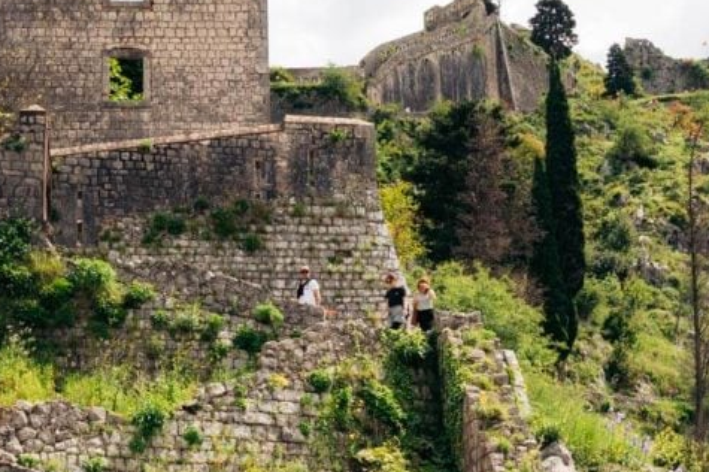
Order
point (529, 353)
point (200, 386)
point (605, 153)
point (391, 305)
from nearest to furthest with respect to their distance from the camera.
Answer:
point (200, 386), point (391, 305), point (529, 353), point (605, 153)

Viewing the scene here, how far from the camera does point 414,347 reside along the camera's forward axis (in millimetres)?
18246

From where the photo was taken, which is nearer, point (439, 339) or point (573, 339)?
point (439, 339)

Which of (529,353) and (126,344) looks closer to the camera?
(126,344)

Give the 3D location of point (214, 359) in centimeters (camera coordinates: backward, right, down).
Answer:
(-1804, -201, 177)

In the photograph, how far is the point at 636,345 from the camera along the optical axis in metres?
36.2

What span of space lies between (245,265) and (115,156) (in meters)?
2.82

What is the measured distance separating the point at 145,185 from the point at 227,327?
369 cm

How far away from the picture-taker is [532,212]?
112ft

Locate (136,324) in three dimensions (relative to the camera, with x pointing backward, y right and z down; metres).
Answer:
(-18.33, -3.19, 1.30)

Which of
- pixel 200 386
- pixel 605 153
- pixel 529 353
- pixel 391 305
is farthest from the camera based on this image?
pixel 605 153

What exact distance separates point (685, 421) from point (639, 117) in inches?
1204

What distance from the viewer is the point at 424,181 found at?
34.5 metres

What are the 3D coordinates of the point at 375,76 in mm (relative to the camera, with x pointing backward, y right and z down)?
(-47911, 728, -5884)

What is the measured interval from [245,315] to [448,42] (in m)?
32.9

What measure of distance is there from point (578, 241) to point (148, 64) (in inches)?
577

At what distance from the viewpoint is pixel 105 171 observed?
20.6 metres

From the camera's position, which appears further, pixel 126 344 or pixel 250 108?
pixel 250 108

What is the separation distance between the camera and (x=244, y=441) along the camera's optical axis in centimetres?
1628

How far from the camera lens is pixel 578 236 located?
119 ft

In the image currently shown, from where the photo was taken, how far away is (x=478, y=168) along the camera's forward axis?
112 ft

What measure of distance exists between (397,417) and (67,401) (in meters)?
4.49

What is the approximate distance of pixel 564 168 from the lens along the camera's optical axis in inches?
1467
